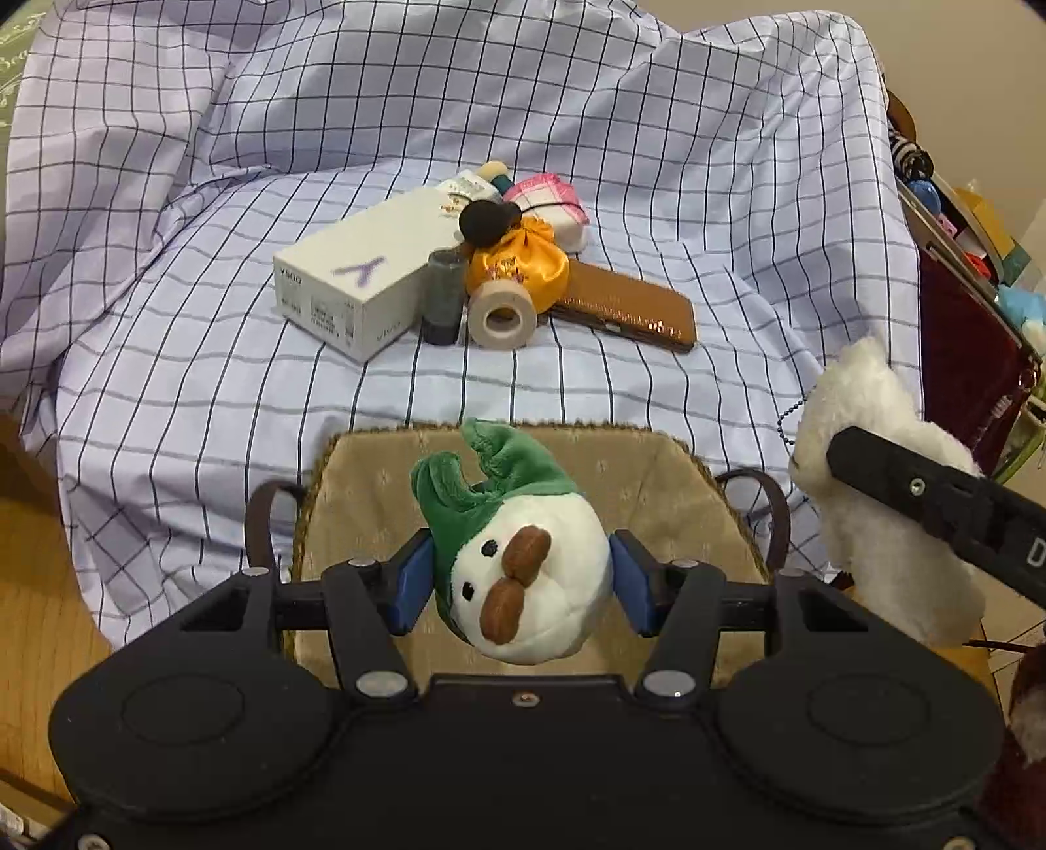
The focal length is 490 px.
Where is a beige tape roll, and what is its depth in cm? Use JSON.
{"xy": [503, 320], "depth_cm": 35.9}
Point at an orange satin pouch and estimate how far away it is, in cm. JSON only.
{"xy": [528, 257], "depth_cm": 36.2}
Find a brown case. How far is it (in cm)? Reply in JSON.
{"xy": [612, 302], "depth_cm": 41.5}
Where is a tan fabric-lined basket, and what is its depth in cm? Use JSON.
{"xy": [641, 479], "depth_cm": 33.9}
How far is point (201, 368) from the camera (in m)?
0.293
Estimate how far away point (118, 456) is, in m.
0.243
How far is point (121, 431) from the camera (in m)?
0.252
